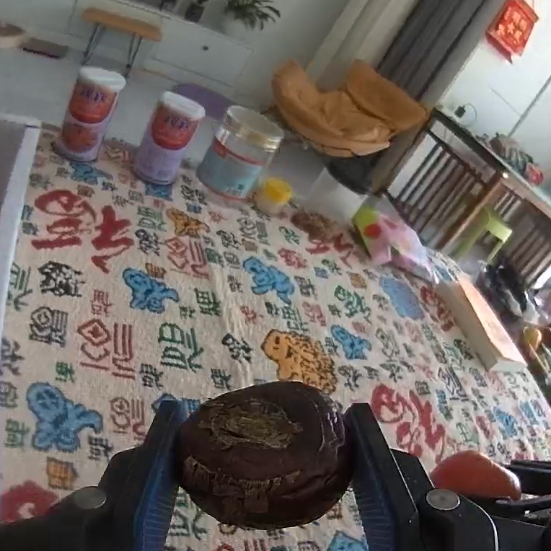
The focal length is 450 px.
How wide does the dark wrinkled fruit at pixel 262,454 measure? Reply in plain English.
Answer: I'd put it at 4 cm.
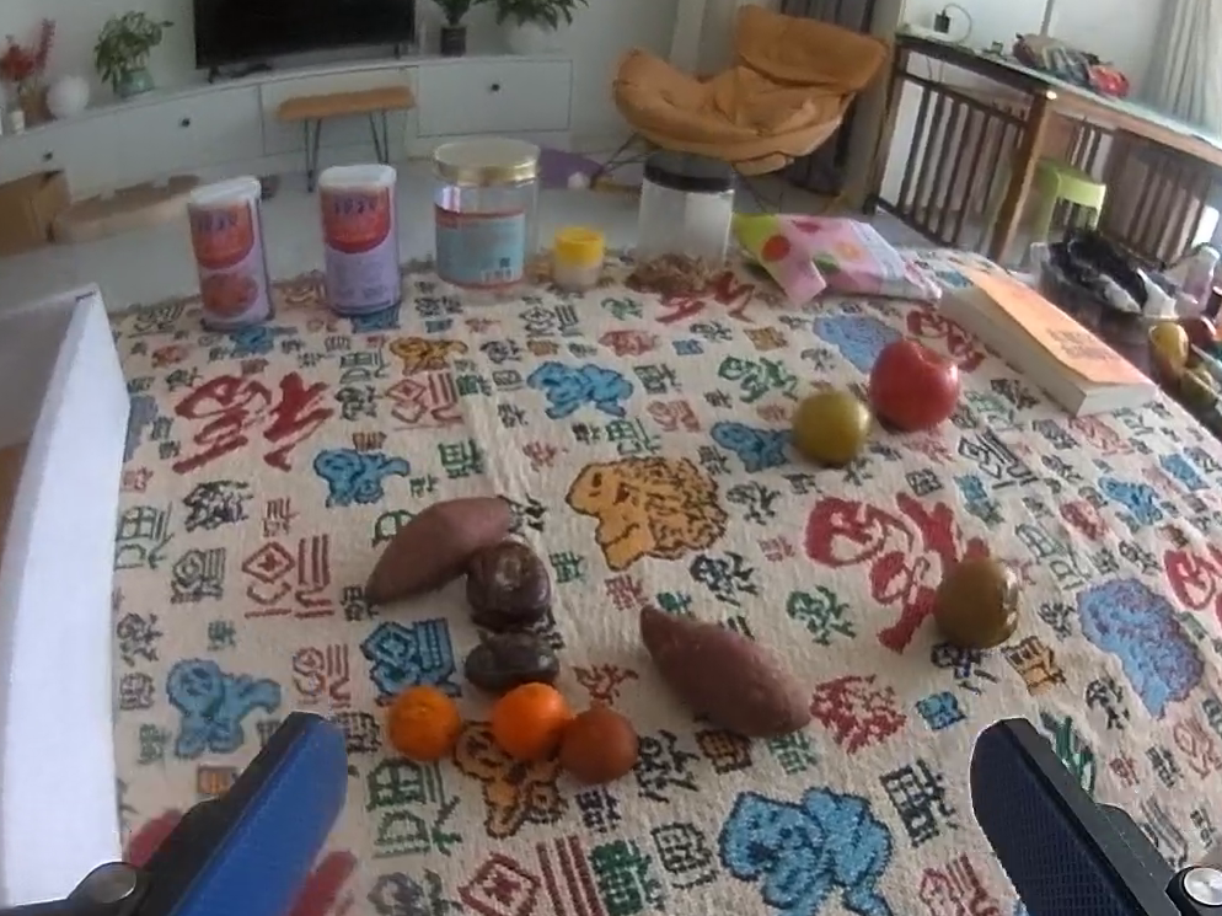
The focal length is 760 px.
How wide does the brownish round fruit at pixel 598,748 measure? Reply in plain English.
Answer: I'd put it at 3 cm.
